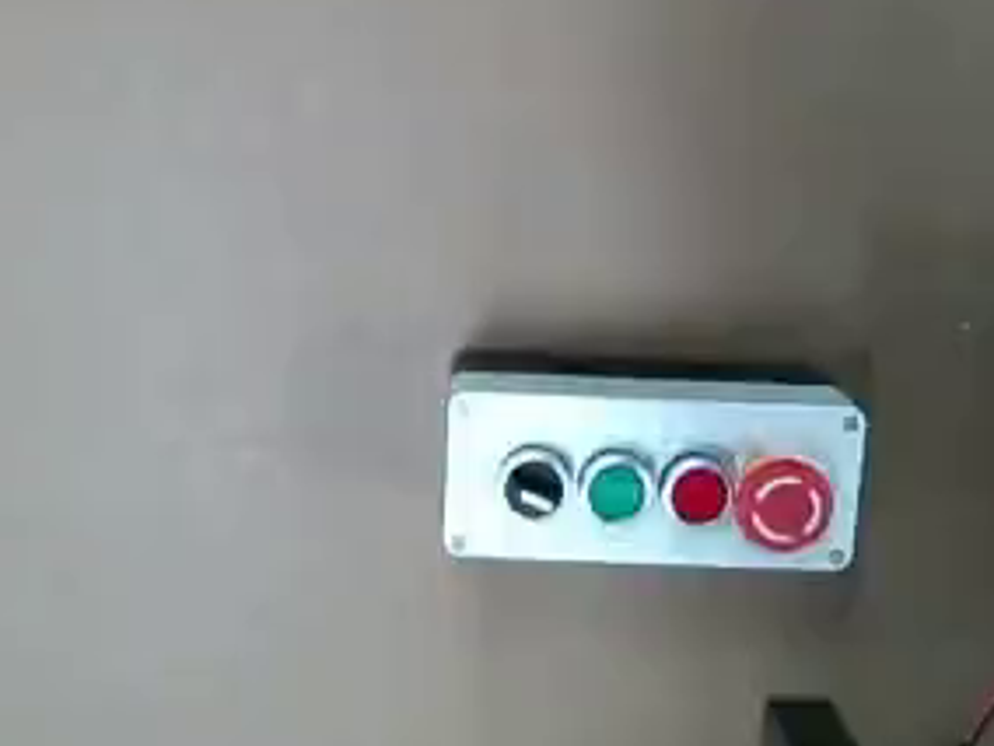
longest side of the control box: 17.0 cm
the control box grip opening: 7.8 cm
